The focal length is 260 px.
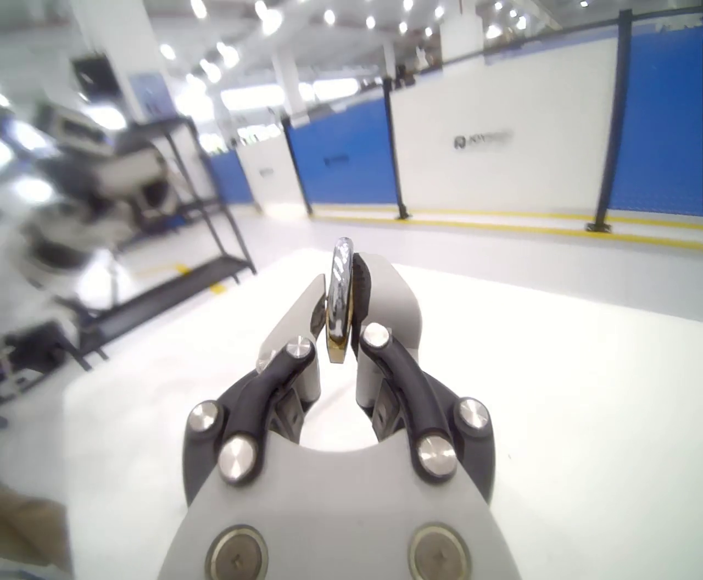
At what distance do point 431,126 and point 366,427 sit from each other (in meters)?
2.333

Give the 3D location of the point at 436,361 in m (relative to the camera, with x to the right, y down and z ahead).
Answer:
(0.111, 0.098, 0.321)

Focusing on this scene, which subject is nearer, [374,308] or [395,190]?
[374,308]

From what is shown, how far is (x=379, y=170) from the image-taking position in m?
2.598

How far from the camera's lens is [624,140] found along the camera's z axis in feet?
4.351

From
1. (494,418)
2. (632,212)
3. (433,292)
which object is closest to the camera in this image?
(494,418)

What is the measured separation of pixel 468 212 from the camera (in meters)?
2.207

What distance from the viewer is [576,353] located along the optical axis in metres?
0.282

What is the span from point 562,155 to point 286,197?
3.103m

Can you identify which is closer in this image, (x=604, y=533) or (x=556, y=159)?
(x=604, y=533)

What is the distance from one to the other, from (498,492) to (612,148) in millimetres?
2055

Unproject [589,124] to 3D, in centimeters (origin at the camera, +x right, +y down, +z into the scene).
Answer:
(140.7, -89.8, 140.5)

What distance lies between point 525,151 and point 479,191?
1.354ft

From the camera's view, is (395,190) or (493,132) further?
(395,190)

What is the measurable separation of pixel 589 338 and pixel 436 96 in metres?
2.197

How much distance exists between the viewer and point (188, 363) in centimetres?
42.5

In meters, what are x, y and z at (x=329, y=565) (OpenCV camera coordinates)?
(-0.003, 0.051, 0.045)

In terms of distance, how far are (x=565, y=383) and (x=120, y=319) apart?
4.746 ft

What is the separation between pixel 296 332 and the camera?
3.86 inches

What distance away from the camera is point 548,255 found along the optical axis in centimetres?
147.2

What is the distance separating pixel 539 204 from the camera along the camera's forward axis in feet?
5.913

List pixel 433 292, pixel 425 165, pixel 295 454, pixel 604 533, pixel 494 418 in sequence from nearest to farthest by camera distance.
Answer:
pixel 295 454 → pixel 604 533 → pixel 494 418 → pixel 433 292 → pixel 425 165

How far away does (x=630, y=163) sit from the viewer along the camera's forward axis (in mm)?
1354
